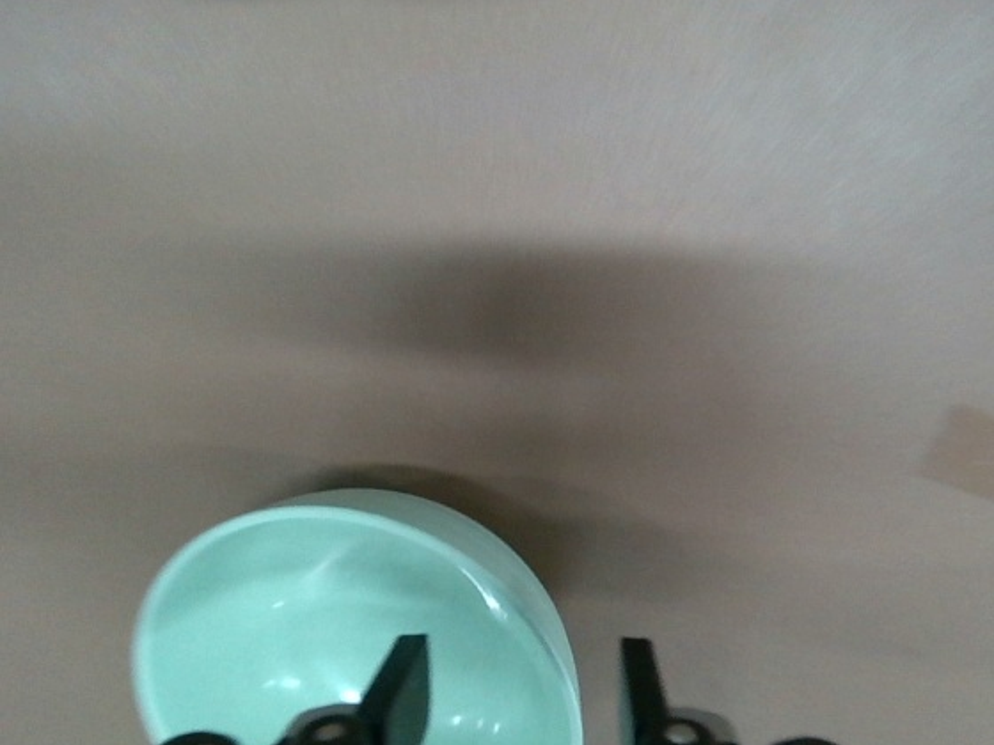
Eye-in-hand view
Q: Teleop check — nudging the hand 11 cm forward, would it still be short of the green bowl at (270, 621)?
[1] No [2] Yes
A: [1] No
Q: Relative to my fingertips, how far to the side is the green bowl?
[1] left by 9 cm [2] right by 9 cm
A: [1] left by 9 cm
